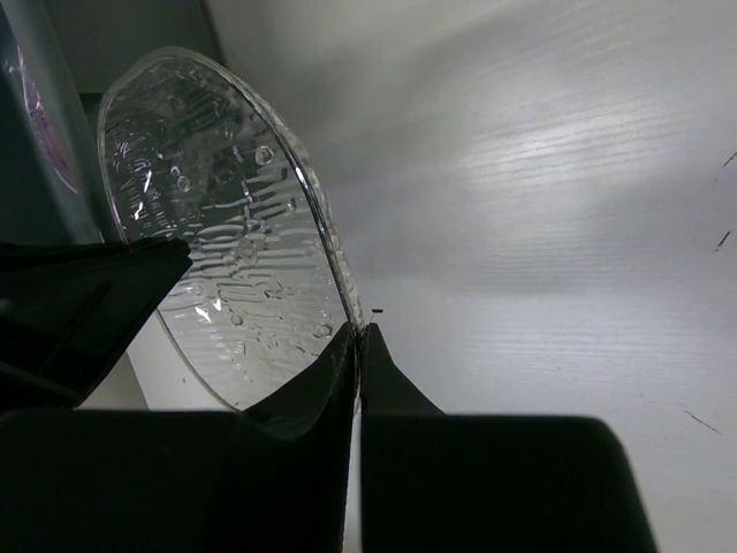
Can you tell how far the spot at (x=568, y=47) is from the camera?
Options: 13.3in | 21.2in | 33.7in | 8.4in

8.4in

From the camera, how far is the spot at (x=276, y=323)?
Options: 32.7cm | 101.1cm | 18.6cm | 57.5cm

18.6cm

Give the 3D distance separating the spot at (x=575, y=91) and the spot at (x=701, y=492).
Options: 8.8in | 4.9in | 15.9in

8.8in

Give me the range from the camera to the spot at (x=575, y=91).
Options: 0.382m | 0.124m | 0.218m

0.218m

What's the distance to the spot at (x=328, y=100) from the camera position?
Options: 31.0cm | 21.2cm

31.0cm

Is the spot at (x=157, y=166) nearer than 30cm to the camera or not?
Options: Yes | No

Yes

